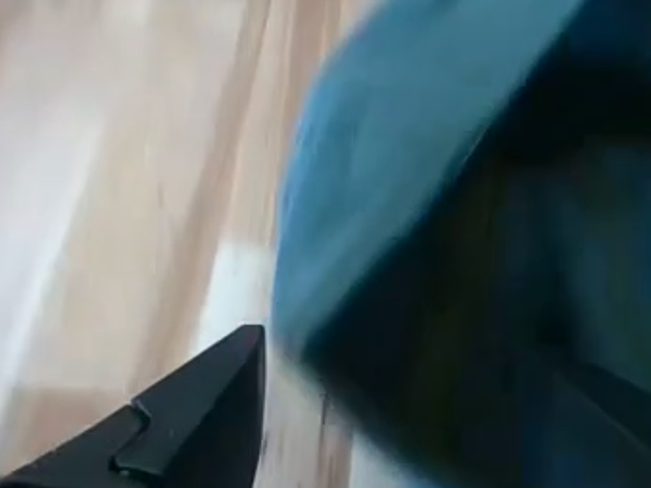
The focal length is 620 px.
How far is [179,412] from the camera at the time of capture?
7.2 centimetres

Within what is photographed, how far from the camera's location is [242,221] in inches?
7.82

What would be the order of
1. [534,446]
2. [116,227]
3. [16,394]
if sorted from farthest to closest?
[116,227] → [16,394] → [534,446]

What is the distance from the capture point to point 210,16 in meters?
0.24

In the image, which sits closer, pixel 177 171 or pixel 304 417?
pixel 304 417

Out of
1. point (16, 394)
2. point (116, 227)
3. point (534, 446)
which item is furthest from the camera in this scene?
point (116, 227)

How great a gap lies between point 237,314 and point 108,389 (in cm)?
4.0

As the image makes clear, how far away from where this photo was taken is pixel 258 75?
9.09 inches

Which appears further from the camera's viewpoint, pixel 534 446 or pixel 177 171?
pixel 177 171

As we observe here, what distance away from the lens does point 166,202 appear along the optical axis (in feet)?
0.66

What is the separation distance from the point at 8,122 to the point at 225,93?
73 millimetres

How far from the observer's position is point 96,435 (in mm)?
66

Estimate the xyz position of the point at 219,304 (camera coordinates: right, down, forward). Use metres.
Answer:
(-0.031, 0.018, 0.184)

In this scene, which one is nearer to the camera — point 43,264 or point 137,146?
point 43,264

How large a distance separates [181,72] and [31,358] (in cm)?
11.3

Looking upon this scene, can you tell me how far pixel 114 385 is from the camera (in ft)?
0.56

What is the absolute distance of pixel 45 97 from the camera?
217mm

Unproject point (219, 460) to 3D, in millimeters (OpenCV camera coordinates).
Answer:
(-13, 26, 75)

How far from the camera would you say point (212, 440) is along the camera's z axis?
0.07 meters

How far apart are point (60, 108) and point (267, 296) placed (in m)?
0.10

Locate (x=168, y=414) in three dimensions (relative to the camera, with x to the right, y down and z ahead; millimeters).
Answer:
(-18, 19, 71)

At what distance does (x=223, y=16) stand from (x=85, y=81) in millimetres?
60
